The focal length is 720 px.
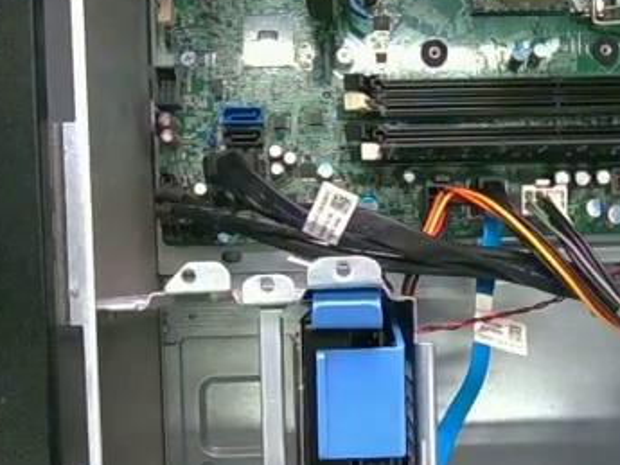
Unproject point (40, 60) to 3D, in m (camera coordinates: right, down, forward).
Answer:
(-0.057, -0.036, 0.159)

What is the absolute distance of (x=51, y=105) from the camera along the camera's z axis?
16.0 cm

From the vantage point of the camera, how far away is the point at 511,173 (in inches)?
11.83

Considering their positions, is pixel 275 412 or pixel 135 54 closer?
pixel 275 412

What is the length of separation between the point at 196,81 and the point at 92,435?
191 millimetres

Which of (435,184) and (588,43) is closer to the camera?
(435,184)

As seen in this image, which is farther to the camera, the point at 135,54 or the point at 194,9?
the point at 194,9

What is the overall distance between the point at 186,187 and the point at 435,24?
12.8 cm

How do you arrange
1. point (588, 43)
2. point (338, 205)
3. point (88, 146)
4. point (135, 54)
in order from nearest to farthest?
point (88, 146) → point (338, 205) → point (135, 54) → point (588, 43)

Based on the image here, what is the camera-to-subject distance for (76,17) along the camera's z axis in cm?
16.4

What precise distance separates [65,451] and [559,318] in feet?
0.775

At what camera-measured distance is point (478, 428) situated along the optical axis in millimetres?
319

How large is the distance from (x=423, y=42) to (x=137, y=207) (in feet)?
0.460

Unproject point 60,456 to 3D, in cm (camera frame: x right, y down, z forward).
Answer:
(-5.4, 4.9, 15.4)

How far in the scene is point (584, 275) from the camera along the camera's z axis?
25.1 cm

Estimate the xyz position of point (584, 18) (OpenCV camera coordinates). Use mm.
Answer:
(120, -93, 311)

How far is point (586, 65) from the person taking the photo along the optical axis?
1.016 feet

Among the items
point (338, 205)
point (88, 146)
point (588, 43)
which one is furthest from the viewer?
point (588, 43)

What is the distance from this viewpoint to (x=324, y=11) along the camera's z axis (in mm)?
280

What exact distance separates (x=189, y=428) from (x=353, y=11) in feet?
0.638

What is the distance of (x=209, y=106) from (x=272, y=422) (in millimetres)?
178

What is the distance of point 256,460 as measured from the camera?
12.44 inches

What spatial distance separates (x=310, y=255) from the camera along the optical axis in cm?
25.3
